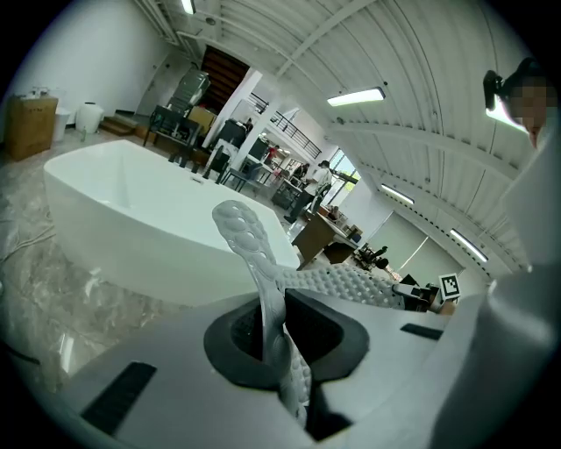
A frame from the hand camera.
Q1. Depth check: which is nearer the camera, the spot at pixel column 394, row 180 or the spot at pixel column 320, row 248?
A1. The spot at pixel column 320, row 248, by the look of it.

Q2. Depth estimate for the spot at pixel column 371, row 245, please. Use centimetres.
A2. Approximately 500 cm.

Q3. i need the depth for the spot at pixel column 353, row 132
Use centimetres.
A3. About 282 cm from the camera.

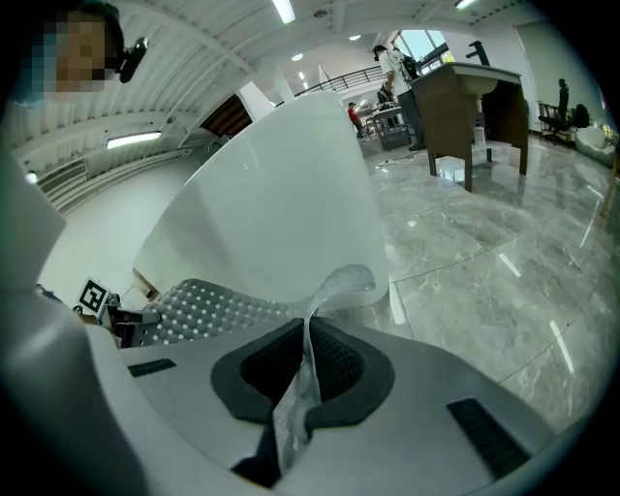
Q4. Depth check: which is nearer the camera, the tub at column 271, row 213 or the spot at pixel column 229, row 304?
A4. The tub at column 271, row 213, by the look of it.

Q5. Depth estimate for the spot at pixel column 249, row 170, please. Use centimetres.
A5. Approximately 25 cm.

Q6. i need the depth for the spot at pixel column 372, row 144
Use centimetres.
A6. About 278 cm from the camera.

